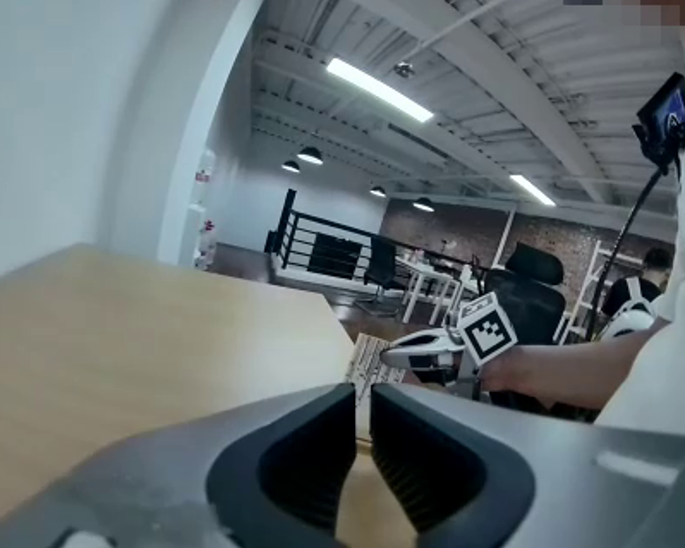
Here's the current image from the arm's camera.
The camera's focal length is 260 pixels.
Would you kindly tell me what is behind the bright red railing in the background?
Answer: The railing in the background is actually black, not red.
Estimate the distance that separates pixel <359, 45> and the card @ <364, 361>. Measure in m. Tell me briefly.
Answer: Looks like 3.27 m.
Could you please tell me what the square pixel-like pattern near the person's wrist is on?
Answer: On a white cube-shaped block.
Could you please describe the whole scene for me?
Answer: This is a tilted, wide-angle view of a large indoor workspace, with a dark gripper in the foreground and a pale wood-coloured surface on the left. A person's arm reaches in from the right, with a white and black device on the hand, near a flat, light-coloured item with markings. Behind are office chairs, white tables, a railing, a brick wall and a ceiling with hanging lamps and long lights.
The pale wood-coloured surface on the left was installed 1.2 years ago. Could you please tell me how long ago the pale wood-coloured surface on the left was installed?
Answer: 1.2 years ago.
